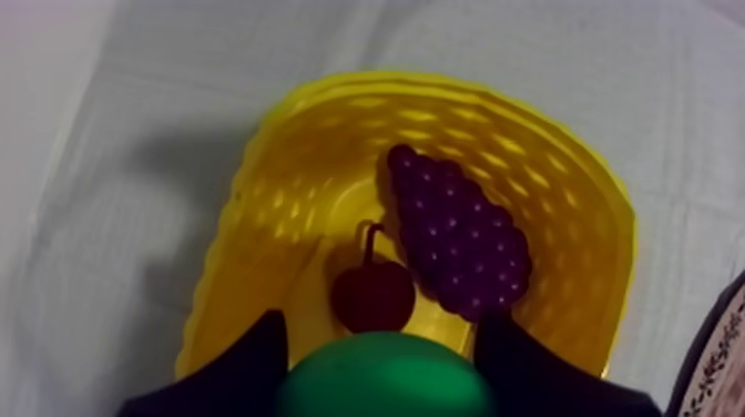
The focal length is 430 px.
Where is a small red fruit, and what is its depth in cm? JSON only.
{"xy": [373, 295], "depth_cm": 25.7}
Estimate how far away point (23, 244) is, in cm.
31.3
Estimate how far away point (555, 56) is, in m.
0.32
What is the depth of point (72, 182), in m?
0.32
